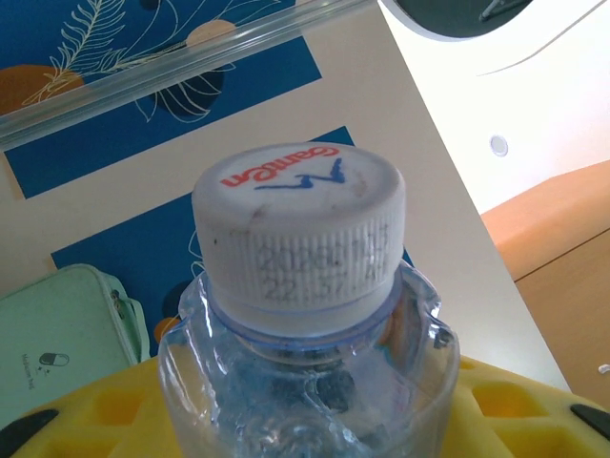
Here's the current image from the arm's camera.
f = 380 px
Is the point at x=257, y=144 nearer to the camera than the point at x=579, y=41, or the other way round?

the point at x=257, y=144

Do you think the point at x=495, y=41 or the point at x=263, y=79 is closer to the camera?

the point at x=263, y=79

Is the point at x=334, y=122 in front of the point at x=523, y=44, as seen from the camera? (yes/no)

yes

